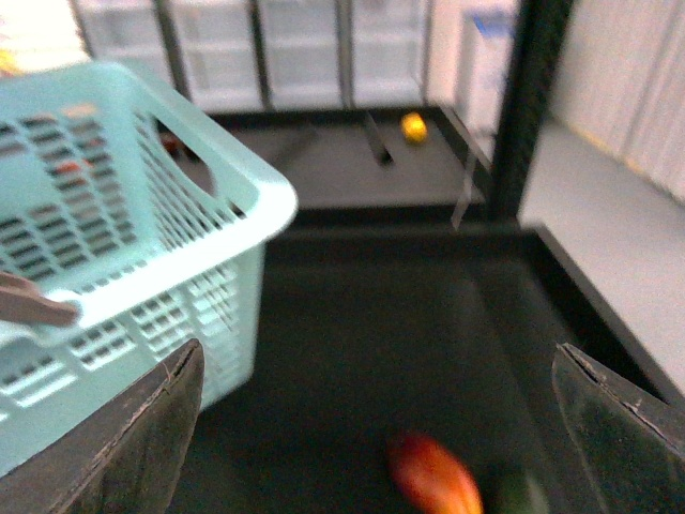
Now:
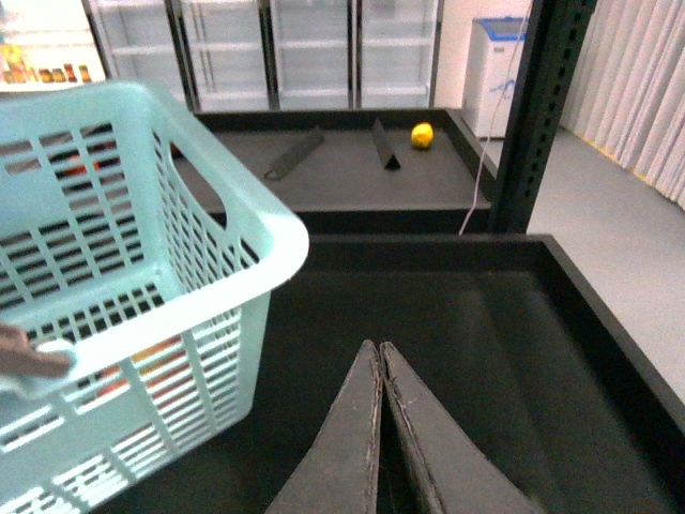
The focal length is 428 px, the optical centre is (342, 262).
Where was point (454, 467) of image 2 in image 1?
on the gripper
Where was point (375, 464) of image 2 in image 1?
on the gripper
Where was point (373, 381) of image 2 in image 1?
on the gripper
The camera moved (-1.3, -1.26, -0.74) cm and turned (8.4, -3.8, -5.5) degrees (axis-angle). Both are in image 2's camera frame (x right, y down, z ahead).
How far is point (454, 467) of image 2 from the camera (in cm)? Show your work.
In image 1: it moves with the camera, so can't triangulate
Depth by eye ≈ 6.3 cm
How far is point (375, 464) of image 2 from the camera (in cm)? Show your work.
In image 1: it moves with the camera, so can't triangulate
Depth by eye ≈ 6.5 cm
